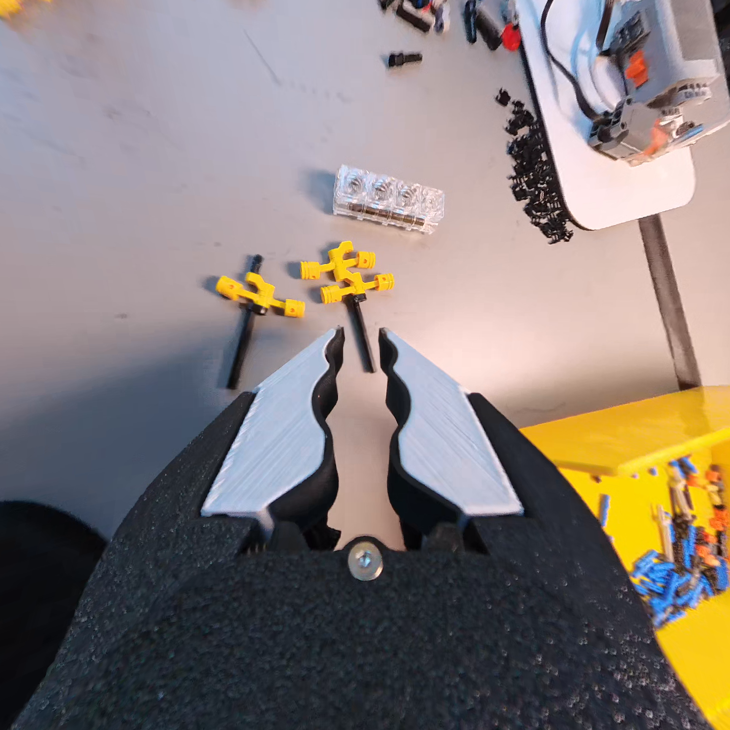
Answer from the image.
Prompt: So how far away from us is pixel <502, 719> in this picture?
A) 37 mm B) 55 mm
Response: A

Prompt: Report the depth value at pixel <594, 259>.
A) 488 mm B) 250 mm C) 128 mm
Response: B

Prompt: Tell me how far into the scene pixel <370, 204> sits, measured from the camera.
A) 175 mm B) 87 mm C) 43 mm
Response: A

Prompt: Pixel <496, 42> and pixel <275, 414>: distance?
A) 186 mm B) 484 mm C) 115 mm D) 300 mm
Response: D

